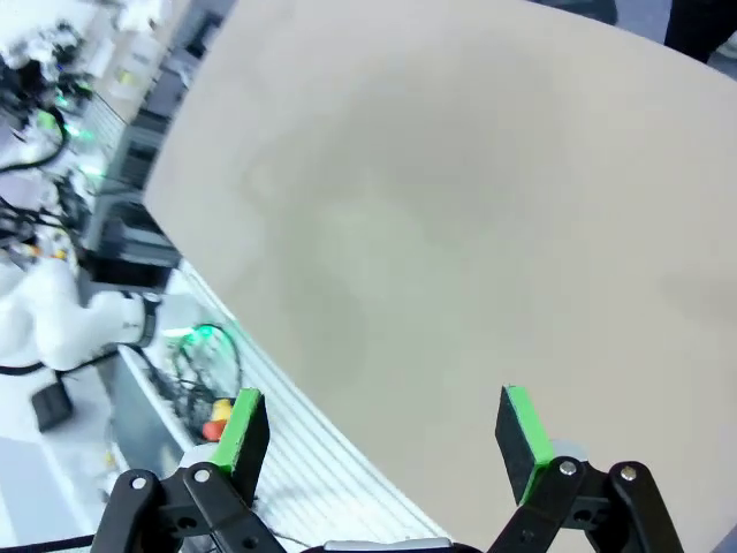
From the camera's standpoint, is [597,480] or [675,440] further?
[675,440]

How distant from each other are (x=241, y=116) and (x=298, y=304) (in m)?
0.38

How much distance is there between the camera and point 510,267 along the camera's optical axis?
40.9 cm

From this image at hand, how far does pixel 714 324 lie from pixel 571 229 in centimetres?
17.2

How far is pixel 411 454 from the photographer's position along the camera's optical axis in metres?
0.45

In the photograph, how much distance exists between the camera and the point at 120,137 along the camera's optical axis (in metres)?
1.50

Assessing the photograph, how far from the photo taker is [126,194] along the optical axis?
1677mm

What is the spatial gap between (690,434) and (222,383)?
85.8 cm

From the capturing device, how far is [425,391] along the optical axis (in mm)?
451

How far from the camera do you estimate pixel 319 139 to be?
0.58 meters

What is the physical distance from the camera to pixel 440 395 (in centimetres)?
44.0

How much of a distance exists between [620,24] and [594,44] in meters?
1.11

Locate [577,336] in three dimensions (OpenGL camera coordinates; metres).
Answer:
(0.199, -0.052, -0.365)

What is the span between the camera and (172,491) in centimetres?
8.8

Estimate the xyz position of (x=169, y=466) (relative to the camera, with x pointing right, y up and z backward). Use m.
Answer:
(-0.503, -0.460, -0.895)

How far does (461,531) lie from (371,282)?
314 mm

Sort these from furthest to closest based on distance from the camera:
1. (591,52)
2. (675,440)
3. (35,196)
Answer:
(35,196) → (591,52) → (675,440)

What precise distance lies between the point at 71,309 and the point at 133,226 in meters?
1.58

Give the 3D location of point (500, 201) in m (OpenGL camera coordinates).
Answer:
(0.138, 0.086, -0.422)

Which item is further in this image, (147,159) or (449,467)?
(147,159)

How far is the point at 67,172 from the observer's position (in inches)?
61.51

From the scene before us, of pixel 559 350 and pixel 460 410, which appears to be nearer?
pixel 559 350

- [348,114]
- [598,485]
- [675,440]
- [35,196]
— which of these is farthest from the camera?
[35,196]
